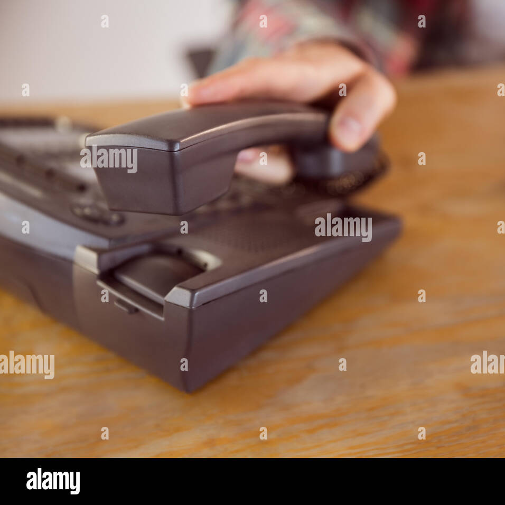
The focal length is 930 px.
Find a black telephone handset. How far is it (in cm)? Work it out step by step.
Position in the image: (212, 153)
Edges: (94, 168), (374, 137)
Size in the image = sqrt((374 - 94)^2 + (168 - 137)^2) = 282 px
True size ≈ 16.0 cm
Distance = focal length * true size / size in the image = 930 * 16.0 / 282 = 52.8 cm
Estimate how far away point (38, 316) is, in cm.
60.2
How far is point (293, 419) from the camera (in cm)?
53.7
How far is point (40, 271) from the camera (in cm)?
56.8
